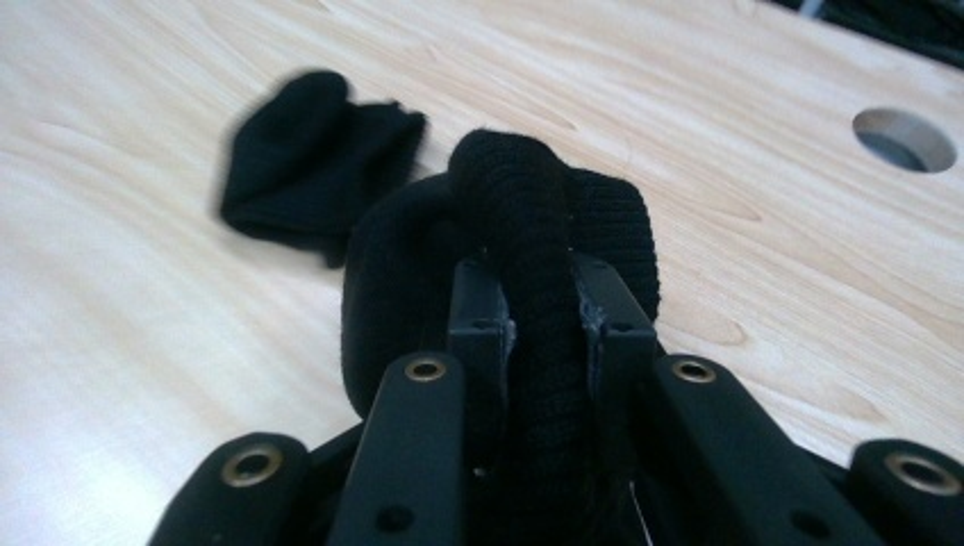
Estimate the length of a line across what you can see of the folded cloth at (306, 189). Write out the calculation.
True size: about 6.8 cm
Endpoints: (281, 243), (349, 99)
Size in pixels = sqrt((349 - 281)^2 + (243 - 99)^2) = 159 px
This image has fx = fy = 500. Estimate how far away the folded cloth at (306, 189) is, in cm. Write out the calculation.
Distance from the camera = focal length * true size / size in pixels = 500 * 6.8 / 159 = 21.4 cm
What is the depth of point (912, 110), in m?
0.28
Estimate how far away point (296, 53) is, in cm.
28.3
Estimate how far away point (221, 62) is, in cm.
27.6
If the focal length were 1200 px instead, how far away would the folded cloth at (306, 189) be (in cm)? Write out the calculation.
Distance from the camera = focal length * true size / size in pixels = 1200 * 6.8 / 159 = 51.3 cm
